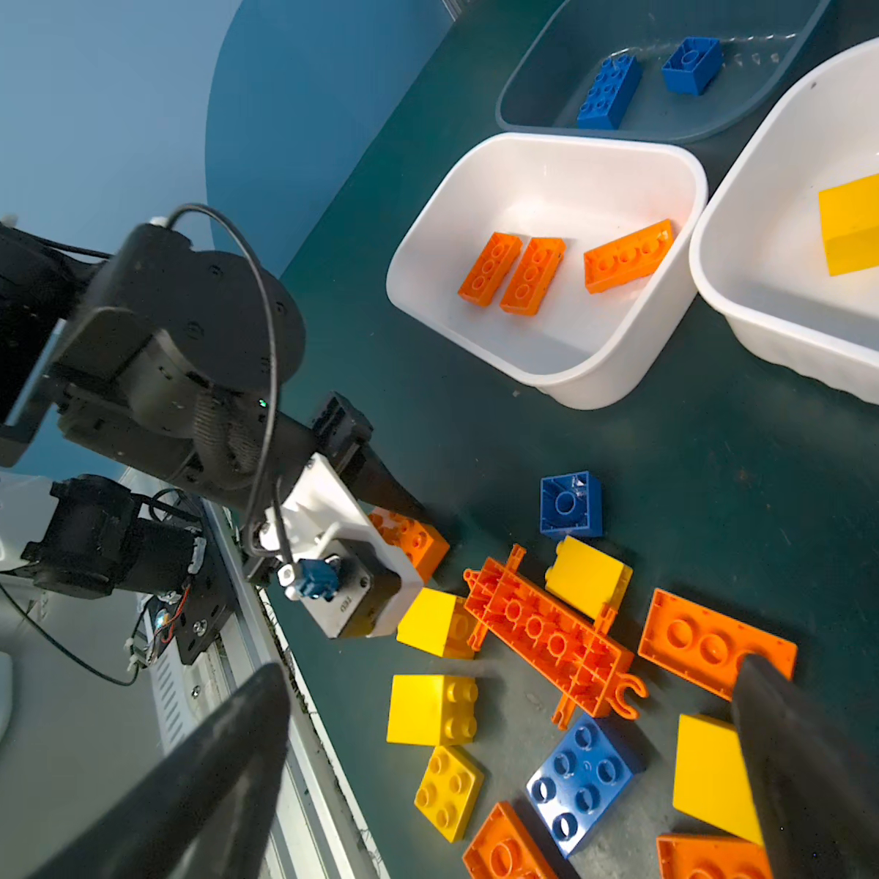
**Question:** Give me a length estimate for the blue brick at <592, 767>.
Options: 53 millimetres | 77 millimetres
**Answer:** 53 millimetres

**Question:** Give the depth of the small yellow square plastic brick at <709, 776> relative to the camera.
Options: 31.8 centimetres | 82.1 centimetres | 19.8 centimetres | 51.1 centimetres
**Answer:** 19.8 centimetres

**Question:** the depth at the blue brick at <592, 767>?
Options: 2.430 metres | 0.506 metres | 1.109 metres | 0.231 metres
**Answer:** 0.231 metres

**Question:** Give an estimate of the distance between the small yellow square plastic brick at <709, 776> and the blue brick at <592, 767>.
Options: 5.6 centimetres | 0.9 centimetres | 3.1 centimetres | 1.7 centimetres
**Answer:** 5.6 centimetres

